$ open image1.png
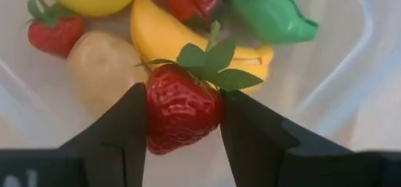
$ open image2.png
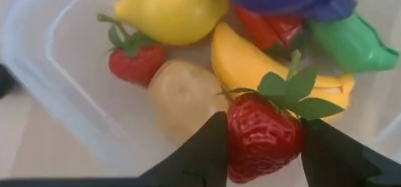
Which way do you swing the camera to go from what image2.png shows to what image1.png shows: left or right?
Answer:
Right.
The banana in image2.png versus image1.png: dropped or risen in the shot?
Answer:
Dropped.
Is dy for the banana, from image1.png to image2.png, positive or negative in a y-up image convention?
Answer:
Negative.
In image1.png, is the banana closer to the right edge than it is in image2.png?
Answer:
No.
